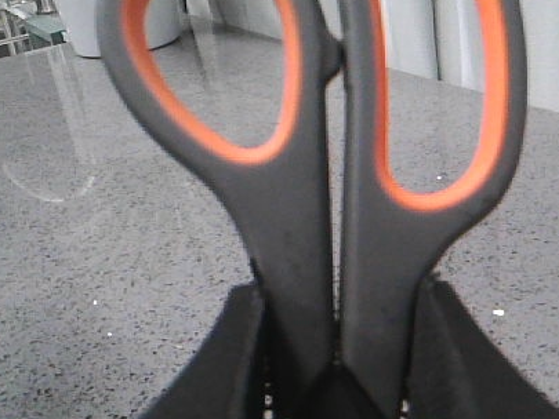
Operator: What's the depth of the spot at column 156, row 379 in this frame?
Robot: 12.4 inches
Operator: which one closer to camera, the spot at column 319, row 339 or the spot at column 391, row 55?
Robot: The spot at column 319, row 339
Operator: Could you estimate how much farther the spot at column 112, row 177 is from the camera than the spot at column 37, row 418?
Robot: 8.9 inches
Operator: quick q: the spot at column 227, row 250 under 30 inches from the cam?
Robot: Yes
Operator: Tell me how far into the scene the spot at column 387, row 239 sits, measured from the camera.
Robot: 4.0 inches
